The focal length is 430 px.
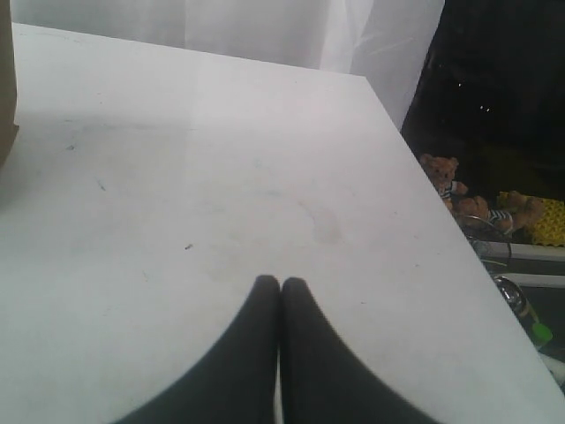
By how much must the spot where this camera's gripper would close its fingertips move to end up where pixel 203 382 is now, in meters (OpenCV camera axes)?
(-0.012, -0.002, -0.051)

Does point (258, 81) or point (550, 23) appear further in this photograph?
point (550, 23)

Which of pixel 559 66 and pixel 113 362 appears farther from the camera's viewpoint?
pixel 559 66

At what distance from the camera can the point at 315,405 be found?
0.06m

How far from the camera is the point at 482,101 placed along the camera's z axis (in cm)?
258.9

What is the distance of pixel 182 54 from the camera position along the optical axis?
2.202ft

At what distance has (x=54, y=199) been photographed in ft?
1.18

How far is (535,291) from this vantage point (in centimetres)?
148.0

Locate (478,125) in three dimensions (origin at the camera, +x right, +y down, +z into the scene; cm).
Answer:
(105.8, -36.6, 236.7)

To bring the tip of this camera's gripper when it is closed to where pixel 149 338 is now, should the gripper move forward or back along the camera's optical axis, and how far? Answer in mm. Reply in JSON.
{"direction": "forward", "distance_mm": 155}

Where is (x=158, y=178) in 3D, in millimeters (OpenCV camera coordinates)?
(-116, -14, 408)

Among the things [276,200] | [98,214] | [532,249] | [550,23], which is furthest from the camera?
[550,23]

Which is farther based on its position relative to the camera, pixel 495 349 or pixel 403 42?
pixel 403 42

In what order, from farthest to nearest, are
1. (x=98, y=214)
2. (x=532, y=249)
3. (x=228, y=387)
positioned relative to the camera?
(x=532, y=249) > (x=98, y=214) > (x=228, y=387)

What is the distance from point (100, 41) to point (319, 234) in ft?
1.57

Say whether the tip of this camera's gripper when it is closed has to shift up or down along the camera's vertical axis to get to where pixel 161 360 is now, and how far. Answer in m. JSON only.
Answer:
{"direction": "down", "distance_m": 0.069}

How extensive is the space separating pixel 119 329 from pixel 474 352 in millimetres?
244

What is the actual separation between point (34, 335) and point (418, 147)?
1890 millimetres

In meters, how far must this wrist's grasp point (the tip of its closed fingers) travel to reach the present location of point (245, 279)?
0.21

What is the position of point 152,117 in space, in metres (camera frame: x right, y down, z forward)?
(-0.148, -0.086, 0.498)

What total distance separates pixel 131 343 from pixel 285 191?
0.21 m

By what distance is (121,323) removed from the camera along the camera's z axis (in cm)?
28.0

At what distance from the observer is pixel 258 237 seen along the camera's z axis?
1.210 feet

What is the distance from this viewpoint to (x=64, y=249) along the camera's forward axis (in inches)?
12.57

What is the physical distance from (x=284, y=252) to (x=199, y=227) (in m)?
0.07

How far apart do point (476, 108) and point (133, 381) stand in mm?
2667

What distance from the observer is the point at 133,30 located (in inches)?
29.32
